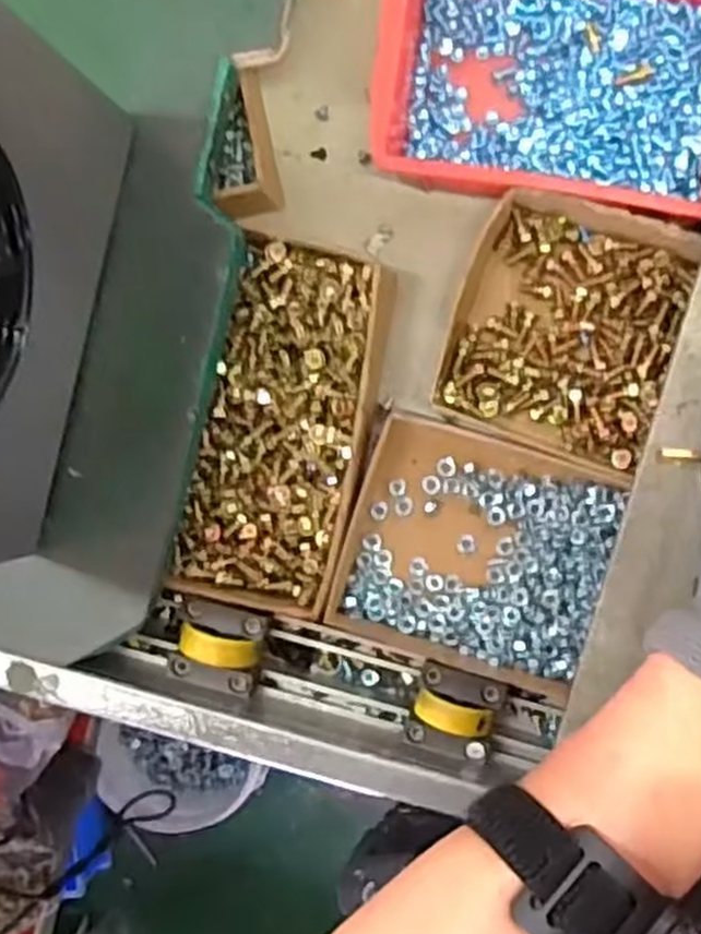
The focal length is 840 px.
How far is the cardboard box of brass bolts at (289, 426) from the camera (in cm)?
51.0
